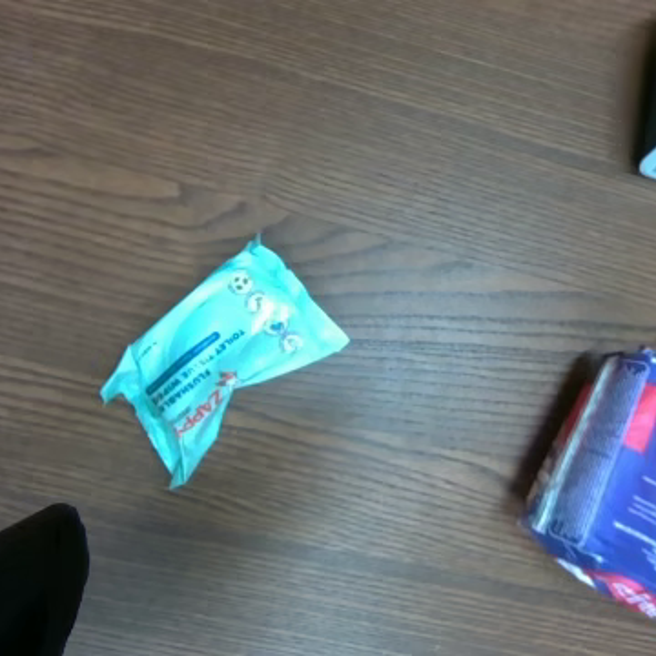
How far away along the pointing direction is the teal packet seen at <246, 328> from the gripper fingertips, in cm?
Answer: 22.4
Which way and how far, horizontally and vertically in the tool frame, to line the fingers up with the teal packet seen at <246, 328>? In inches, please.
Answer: left: 3.0, then down: 2.8
